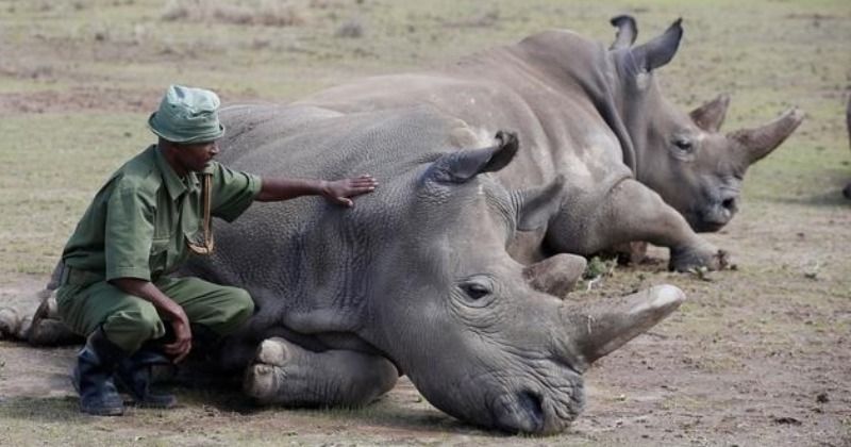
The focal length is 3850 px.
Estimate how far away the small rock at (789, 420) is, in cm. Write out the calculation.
Edge pixels: (773, 419), (801, 421)
Physical span ≈ 10.4 cm
Span in the image = √((801 - 773)² + (421 - 419)²) = 28 px
Distance from the camera = focal length · physical span / span in the image = 3850 · 10.4 / 28 = 1430.0 cm
